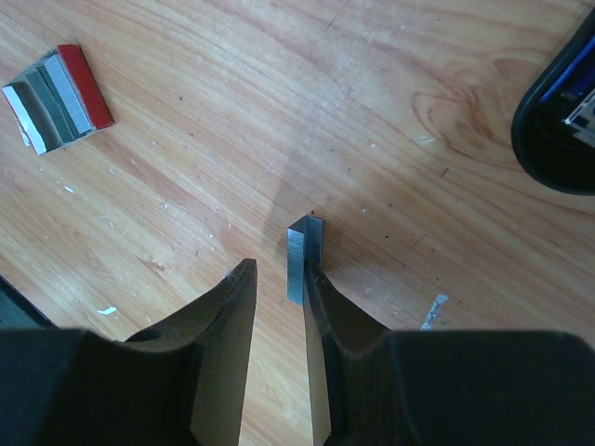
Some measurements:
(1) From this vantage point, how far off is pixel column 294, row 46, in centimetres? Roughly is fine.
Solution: 11 centimetres
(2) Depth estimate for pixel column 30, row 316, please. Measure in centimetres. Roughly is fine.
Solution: 40 centimetres
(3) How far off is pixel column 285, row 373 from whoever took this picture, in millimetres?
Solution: 198 millimetres
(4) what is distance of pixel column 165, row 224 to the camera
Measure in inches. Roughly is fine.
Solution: 7 inches
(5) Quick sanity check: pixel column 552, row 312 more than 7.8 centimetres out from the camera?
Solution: yes
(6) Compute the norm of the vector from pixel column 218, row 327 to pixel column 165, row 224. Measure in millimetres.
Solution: 123 millimetres
